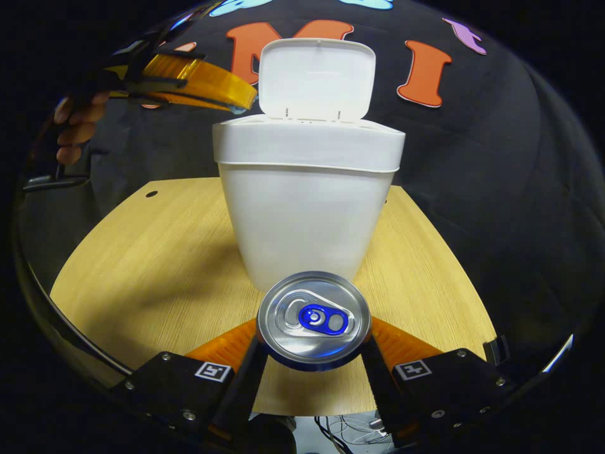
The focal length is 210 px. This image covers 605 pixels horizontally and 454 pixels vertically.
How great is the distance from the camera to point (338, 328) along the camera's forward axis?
0.338ft

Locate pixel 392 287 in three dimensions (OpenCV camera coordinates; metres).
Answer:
(0.174, 0.131, 0.344)

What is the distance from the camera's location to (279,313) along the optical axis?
4.30 inches

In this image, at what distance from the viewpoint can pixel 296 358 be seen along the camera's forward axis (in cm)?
8.9

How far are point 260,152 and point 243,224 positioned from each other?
0.105 meters

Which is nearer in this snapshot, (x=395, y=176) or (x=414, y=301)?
(x=414, y=301)

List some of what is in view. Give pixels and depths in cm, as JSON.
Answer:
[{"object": "silver-topped blue pop can", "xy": [313, 320], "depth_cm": 10.6}, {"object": "pale wooden tabletop", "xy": [157, 265], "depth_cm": 35.8}]

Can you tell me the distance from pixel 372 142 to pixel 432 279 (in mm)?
357

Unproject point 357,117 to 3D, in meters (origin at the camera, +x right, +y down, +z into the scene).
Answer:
(0.094, -0.218, 0.295)

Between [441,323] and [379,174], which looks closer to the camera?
[379,174]

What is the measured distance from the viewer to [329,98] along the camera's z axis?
27.7 centimetres

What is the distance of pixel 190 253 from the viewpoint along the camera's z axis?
1.293 feet

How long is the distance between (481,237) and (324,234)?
799 millimetres

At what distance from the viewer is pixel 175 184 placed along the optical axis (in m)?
0.695

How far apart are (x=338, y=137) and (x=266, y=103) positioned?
0.225 meters

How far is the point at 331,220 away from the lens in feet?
0.741

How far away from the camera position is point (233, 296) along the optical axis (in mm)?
314

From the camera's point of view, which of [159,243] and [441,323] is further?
[159,243]
